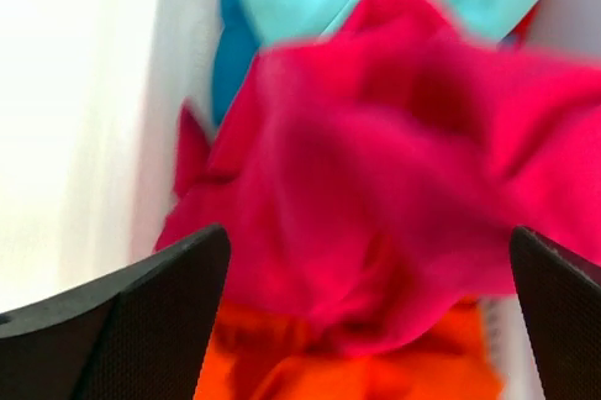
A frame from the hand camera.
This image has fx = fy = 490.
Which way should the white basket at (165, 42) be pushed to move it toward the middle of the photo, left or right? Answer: right
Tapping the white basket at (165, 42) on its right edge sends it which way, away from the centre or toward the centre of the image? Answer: away from the centre
